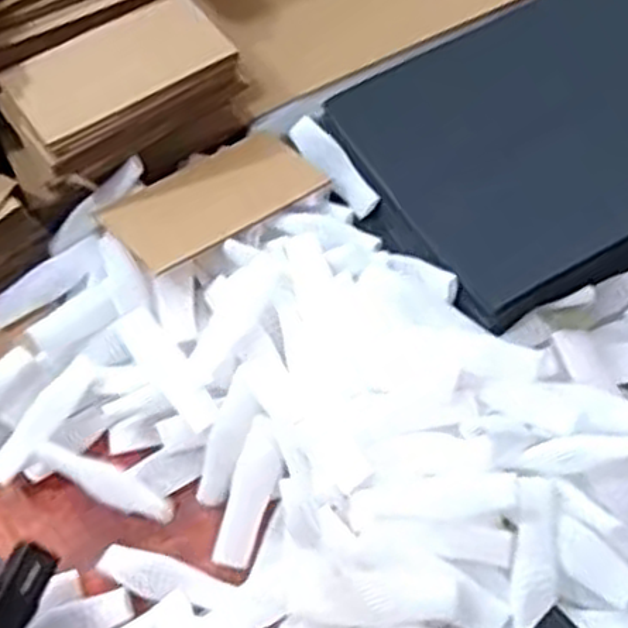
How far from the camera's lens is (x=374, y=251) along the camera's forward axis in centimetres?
60.8

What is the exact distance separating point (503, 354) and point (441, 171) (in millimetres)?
160

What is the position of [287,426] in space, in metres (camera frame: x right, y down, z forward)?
(-0.015, 0.067, 0.569)

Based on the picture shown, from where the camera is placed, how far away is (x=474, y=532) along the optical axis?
497 mm

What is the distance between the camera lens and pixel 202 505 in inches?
23.20

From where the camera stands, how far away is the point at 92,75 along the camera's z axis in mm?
652

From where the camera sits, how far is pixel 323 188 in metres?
0.66

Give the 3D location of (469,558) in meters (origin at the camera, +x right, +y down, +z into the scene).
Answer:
(0.083, 0.130, 0.497)

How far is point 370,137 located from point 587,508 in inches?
11.73

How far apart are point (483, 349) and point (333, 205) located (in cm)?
16.0

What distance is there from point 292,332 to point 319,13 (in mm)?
324

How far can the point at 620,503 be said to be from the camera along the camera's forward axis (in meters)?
0.53

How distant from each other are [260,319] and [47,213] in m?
0.20

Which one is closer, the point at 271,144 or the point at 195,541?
the point at 195,541

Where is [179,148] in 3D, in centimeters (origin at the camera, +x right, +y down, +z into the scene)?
(-9.5, -11.9, 70.1)

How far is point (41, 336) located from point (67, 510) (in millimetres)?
113

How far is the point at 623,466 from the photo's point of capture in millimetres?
539

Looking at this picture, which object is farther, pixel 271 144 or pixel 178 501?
pixel 271 144

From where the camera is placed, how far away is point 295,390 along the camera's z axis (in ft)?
1.88

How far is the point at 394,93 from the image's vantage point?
0.68 m
